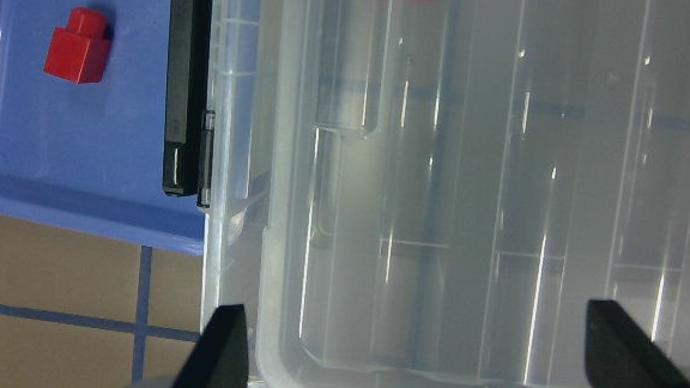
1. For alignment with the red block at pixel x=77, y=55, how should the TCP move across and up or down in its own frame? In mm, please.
It's 244 mm left and 72 mm up in the gripper's frame.
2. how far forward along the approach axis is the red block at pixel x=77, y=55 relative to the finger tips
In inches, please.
Around 11.1 in to go.
